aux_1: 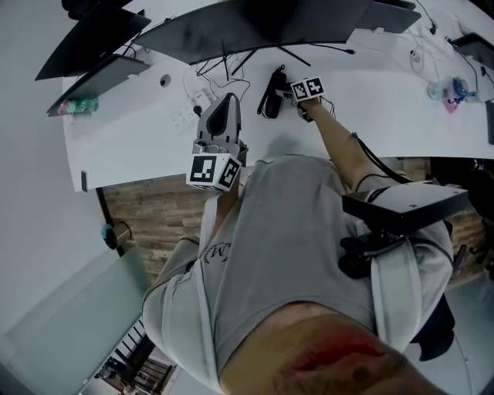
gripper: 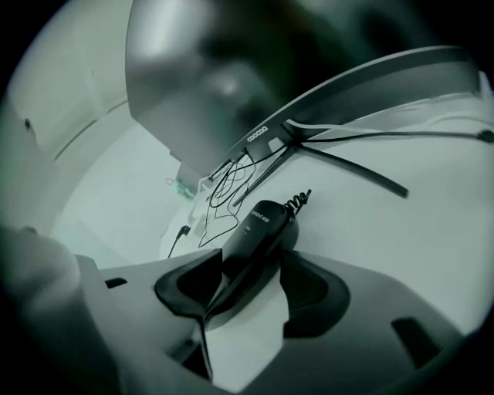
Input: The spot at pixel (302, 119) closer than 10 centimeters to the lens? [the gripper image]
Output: no
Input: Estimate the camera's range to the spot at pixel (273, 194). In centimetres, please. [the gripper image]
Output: I'd say 23.5 centimeters.
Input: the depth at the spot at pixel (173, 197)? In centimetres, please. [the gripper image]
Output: Approximately 130.7 centimeters.
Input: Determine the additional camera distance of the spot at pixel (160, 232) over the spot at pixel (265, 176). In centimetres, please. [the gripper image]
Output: 87.5 centimeters, approximately.
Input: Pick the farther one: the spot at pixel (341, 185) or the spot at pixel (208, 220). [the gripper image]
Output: The spot at pixel (208, 220) is the farther one.
